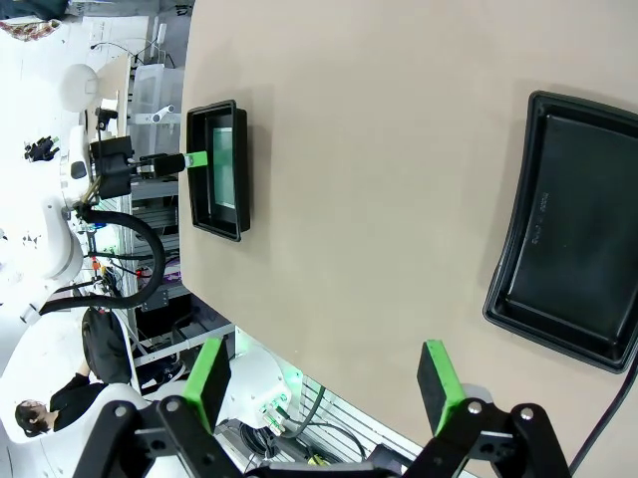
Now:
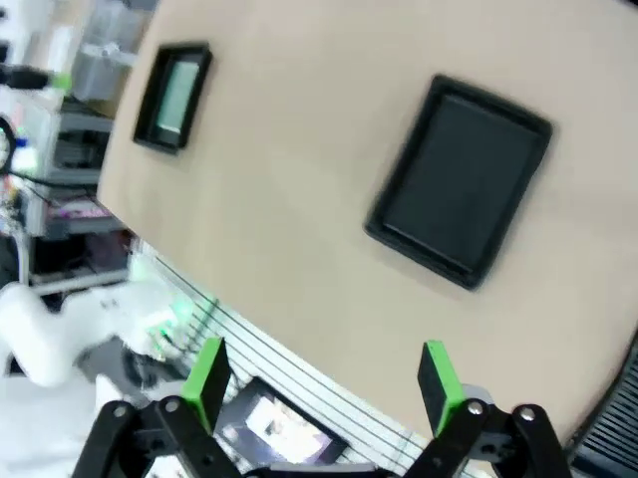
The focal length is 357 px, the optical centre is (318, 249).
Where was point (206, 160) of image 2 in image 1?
[279, 239]
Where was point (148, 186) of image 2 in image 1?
[225, 271]
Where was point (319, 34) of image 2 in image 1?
[366, 62]
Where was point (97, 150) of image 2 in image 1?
hidden
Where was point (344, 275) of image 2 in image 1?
[464, 361]
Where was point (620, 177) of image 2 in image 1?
out of view
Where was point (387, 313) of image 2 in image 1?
[518, 398]
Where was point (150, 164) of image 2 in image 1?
[221, 247]
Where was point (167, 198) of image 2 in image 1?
[248, 283]
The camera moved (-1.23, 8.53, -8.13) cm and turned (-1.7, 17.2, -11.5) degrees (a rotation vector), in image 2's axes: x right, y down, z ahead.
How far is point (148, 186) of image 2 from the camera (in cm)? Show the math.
Match in image 1: (225, 271)
Lens distortion: too large to triangulate
Depth by eye ≈ 59.1 cm
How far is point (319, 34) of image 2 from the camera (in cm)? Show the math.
Match in image 1: (366, 62)
Lens distortion: too large to triangulate
Depth by eye ≈ 41.0 cm
